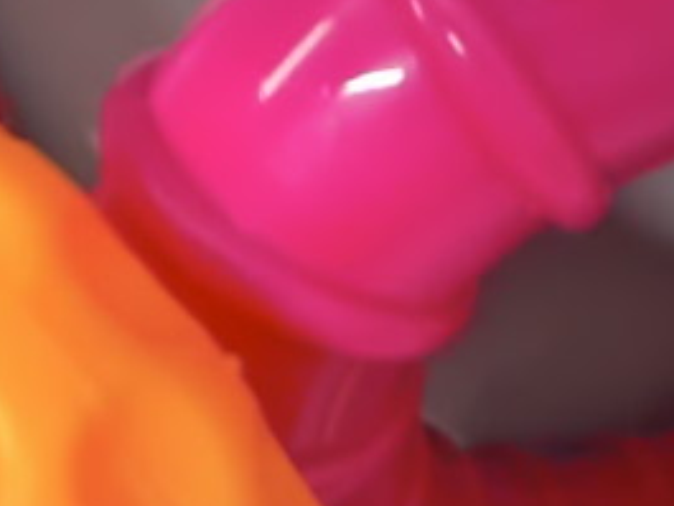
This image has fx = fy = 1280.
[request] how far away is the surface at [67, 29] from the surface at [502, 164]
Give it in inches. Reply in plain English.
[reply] Straight-line distance, the surface at [502, 164] to the surface at [67, 29]: 2.2 in.
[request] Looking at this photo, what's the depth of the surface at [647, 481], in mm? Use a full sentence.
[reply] The camera sees the surface at [647, 481] at a depth of 119 mm.
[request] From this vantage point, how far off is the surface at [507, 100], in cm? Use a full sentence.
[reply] In this image, the depth of the surface at [507, 100] is roughly 7.1 cm.
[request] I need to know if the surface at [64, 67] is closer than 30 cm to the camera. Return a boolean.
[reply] True
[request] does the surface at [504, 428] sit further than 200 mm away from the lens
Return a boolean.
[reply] False
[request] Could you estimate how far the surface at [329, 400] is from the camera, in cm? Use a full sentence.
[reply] Seen from the camera, the surface at [329, 400] lies at a depth of 8.4 cm.
